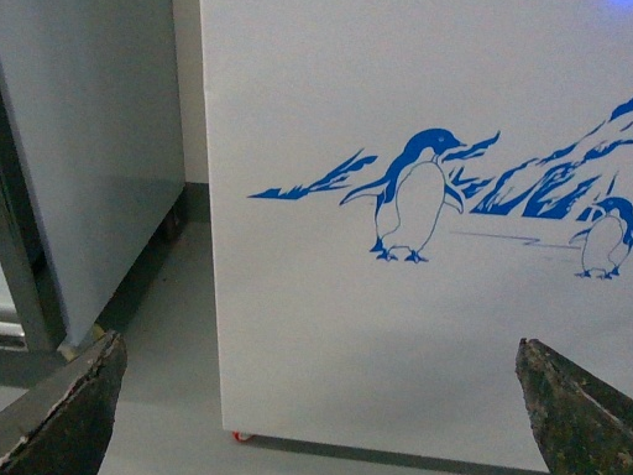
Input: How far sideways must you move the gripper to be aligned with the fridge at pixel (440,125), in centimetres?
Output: 11.7 cm to the right
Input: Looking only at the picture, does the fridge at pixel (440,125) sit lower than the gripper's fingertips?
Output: no
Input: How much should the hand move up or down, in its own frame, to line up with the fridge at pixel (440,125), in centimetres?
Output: 3.6 cm down
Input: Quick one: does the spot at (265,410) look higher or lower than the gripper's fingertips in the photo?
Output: lower
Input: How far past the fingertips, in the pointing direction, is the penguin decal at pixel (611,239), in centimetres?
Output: approx. 27.4 cm
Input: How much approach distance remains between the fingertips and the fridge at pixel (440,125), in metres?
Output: approx. 0.294 m
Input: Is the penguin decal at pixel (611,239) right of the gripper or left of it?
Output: right
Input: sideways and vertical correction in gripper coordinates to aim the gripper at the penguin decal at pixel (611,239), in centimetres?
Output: 26.6 cm to the right; 12.4 cm down
